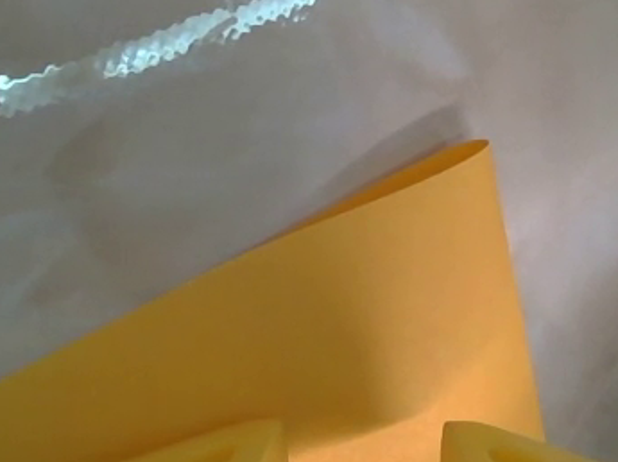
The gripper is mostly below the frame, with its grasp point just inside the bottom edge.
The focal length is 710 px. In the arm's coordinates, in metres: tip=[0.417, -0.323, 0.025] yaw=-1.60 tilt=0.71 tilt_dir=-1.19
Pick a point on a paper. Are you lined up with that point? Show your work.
Paper: at (332, 316)
Where the gripper would land if it went straight down: (339, 437)
Gap right in the image ≈ -0.002 m
Gap up in the image ≈ 0.019 m
Image right, in the arm's axes = (cos(yaw), sin(yaw)) = (cos(-1.60), sin(-1.60)) = (-0.029, -1.000)
Image up, in the arm's axes = (-sin(yaw), cos(yaw)) = (1.000, -0.029)
Move = gap right × image right + gap up × image up = -0.002 × (-0.029, -1.000) + 0.019 × (1.000, -0.029) = (0.019, 0.001) m
New position = tip + move = (0.417, -0.323) + (0.019, 0.001) = (0.436, -0.322) m
Distance to move = √(0.019² + 0.001²) = 0.019 m
Lined up (within 0.02 m)? 0.019 < 0.02, so yes
